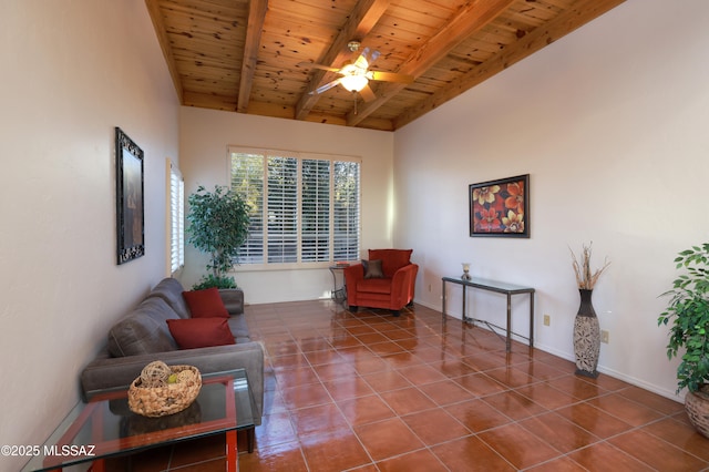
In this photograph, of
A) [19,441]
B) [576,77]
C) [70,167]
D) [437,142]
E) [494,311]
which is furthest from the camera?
[437,142]

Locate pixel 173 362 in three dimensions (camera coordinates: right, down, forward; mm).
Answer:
(-978, 685, 1849)

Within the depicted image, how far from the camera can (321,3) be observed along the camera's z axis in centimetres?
323

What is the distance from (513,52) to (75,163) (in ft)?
14.3

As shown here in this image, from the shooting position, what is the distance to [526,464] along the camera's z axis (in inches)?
75.9

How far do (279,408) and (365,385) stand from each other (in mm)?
744

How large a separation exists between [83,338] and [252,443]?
109cm

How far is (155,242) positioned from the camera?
3348 millimetres

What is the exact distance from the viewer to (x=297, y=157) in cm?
603

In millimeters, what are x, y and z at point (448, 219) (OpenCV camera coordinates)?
(1416, -243, 5176)

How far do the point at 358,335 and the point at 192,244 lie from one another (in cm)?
301

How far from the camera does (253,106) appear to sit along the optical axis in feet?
18.9

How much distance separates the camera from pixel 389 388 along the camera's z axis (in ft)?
9.33

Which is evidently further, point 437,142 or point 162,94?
point 437,142

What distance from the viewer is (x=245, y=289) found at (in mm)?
5738

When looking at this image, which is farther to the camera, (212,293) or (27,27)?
(212,293)

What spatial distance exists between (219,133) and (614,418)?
233 inches

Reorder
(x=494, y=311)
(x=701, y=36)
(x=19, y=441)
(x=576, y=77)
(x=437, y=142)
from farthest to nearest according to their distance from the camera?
(x=437, y=142), (x=494, y=311), (x=576, y=77), (x=701, y=36), (x=19, y=441)

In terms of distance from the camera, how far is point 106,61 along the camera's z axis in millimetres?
2047

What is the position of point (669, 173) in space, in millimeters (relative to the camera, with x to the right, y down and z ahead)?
(2449, -486, 2660)

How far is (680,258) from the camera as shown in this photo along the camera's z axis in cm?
227

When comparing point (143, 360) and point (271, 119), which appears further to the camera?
point (271, 119)

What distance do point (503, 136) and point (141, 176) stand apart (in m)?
3.88
